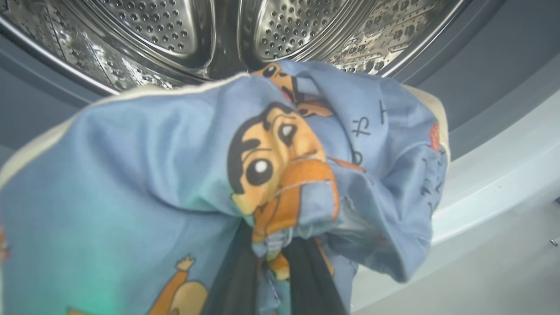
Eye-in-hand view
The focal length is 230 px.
Estimate depth: the spot at pixel (433, 75). Use centimeters. No need to be exact. Write numbers in words.
fourteen centimetres
Is the separation between the spot at pixel (369, 50) and the camera under 20 centimetres? Write 1 for yes and 0 for no.
0
What depth does the camera see the spot at pixel (498, 149) at? Use centimeters. No need to be exact. Write numbers in words.
thirteen centimetres
How far is the spot at pixel (476, 114) from me, looking through this camera? Use centimeters. No need to be exact. Write numbers in words.
eleven centimetres
Tell me the distance from the camera to the spot at pixel (523, 132). Use centimeters. No need to be exact. Write numbers in words.
thirteen centimetres
Checking: how far is the spot at pixel (451, 15) from my camera right now? Use centimeters. No need to be exact. Write numbers in words.
fifteen centimetres
